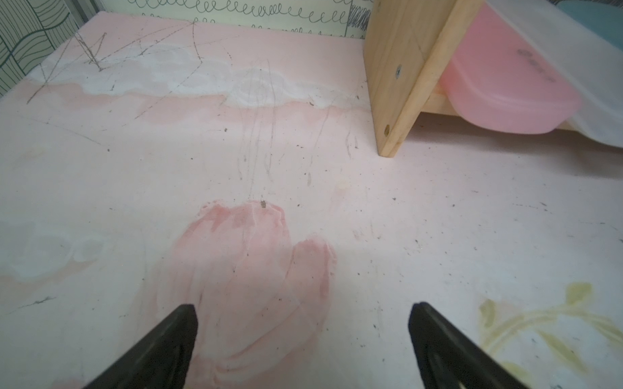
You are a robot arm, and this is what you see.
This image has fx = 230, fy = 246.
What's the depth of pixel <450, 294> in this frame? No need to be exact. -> 16 centimetres
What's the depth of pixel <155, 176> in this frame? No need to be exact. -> 18 centimetres
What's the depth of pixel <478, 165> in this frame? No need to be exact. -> 23 centimetres
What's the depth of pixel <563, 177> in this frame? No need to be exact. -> 23 centimetres
